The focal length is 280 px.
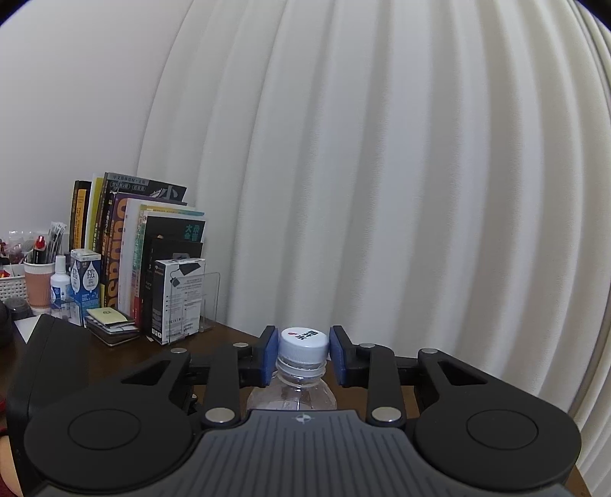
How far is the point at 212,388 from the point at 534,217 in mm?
585

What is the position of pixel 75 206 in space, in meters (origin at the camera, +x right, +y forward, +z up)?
(-0.489, 0.456, 0.116)

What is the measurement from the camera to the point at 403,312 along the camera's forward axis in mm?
538

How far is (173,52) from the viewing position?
2.261 ft

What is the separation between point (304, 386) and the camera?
0.133 m

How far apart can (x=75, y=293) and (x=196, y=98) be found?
1.868 feet

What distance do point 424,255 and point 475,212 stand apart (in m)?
0.132

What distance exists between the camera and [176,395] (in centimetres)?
6.8

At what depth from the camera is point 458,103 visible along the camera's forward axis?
447 mm

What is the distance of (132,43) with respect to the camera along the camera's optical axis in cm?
56.6

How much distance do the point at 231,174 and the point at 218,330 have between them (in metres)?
0.346

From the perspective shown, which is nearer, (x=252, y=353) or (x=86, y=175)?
(x=252, y=353)

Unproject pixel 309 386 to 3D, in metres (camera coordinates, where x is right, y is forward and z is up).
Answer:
(0.002, 0.134, -0.063)

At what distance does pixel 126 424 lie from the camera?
4.6 cm

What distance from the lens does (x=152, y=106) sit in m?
0.716

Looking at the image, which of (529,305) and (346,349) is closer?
(346,349)

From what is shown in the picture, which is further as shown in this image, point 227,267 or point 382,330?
point 227,267

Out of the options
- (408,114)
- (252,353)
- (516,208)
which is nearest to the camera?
(252,353)

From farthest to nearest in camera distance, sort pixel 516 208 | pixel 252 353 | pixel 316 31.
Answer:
1. pixel 316 31
2. pixel 516 208
3. pixel 252 353

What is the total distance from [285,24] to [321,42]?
123 millimetres

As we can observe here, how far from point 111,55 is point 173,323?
0.788 meters

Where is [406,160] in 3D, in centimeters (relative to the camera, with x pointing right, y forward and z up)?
(19.4, 50.2, 19.2)

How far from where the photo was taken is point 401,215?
1.693 feet
